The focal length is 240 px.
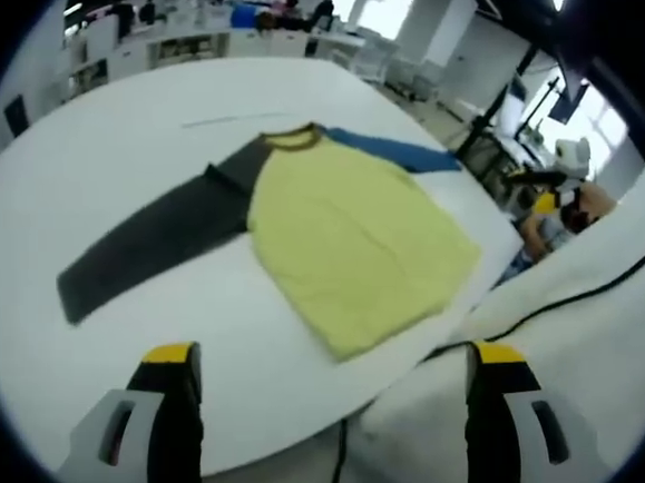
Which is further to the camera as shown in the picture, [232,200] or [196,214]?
[232,200]

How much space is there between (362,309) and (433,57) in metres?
4.54

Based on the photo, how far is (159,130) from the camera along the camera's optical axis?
0.38 m

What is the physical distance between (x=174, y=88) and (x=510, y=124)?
1.15m

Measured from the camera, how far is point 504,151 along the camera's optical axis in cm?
53.4

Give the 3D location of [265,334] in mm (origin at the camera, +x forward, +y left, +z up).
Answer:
(236, 62, -100)

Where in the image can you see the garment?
(351, 235)

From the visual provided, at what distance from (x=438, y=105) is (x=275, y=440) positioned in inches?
211.23

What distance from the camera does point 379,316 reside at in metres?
0.28

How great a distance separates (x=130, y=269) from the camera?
22.4 cm

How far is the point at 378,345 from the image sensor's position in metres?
0.26

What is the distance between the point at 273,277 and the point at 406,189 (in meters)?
0.32

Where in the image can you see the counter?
(100, 151)

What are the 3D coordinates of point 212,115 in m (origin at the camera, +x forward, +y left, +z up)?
(0.442, 0.253, 0.288)

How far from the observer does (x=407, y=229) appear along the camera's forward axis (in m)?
0.38

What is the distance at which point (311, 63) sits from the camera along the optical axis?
0.85m

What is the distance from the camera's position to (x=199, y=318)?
224mm

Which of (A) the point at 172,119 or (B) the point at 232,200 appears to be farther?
(A) the point at 172,119

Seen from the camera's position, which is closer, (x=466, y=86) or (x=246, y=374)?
(x=246, y=374)

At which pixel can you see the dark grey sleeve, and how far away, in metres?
(150,246), 0.250 metres
